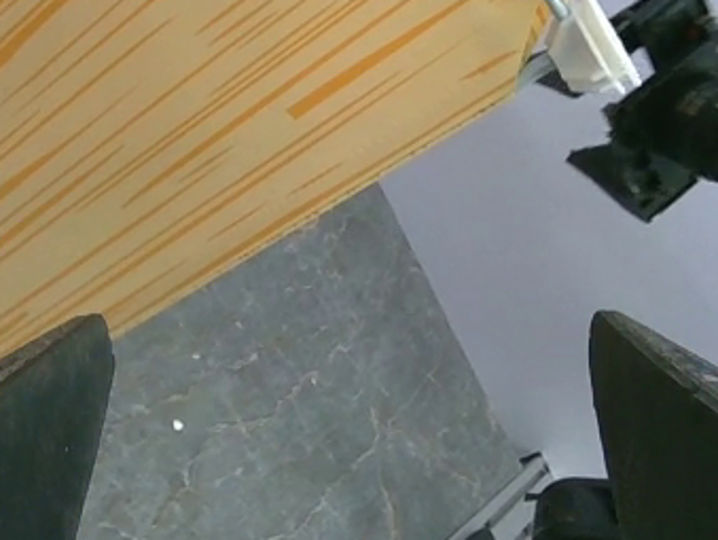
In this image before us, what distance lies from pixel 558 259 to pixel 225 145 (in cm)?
67.0

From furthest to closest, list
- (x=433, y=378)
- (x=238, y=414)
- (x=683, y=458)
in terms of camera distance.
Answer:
(x=433, y=378)
(x=238, y=414)
(x=683, y=458)

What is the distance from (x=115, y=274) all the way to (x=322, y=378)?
0.33 m

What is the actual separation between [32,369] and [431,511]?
588 millimetres

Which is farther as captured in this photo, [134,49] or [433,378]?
[433,378]

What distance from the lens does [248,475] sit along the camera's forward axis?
0.51 meters

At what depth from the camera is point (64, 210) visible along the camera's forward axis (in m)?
0.30

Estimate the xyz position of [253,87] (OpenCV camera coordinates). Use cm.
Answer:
(-3.4, -5.8, 26.1)

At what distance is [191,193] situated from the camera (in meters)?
0.29

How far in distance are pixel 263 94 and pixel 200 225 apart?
0.07m

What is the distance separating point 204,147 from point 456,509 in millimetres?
512

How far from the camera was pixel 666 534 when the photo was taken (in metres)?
0.11

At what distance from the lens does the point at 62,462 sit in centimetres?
12.8

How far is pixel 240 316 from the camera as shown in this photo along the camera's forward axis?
582mm

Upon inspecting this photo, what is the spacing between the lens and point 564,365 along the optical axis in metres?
0.90

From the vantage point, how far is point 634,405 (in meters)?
0.12

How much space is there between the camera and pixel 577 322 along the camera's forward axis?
2.955ft

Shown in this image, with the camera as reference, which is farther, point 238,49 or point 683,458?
point 238,49

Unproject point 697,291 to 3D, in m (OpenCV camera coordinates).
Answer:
(0.340, 0.021, 0.831)

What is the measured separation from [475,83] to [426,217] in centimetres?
69.4

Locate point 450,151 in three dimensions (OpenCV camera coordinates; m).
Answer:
(0.104, -0.137, 0.942)

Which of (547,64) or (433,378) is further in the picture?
(433,378)

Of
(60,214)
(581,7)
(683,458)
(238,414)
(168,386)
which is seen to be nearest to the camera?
(683,458)
